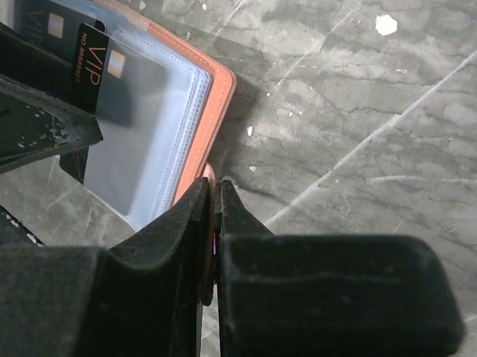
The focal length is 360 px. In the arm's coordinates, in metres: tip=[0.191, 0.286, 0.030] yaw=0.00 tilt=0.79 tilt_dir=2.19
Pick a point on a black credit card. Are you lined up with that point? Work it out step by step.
Black credit card: pixel (49, 23)
Where the gripper would land, going straight down: (243, 169)
Error right in the image: about -0.101 m
Error up in the image: about 0.067 m
Image right, in the arm's axes = (cos(yaw), sin(yaw)) = (cos(0.00), sin(0.00)) = (1.000, 0.000)
Image up, in the arm's axes = (-sin(yaw), cos(yaw)) = (0.000, 1.000)
Move = error right * image right + error up * image up = -0.101 * (1.000, 0.000) + 0.067 * (0.000, 1.000) = (-0.101, 0.067) m
Target = tip + move = (0.191, 0.286) + (-0.101, 0.067) = (0.090, 0.353) m
Distance to move = sqrt((-0.101)^2 + 0.067^2) = 0.121 m
Lined up (within 0.02 m)? 0.121 >= 0.02, so no
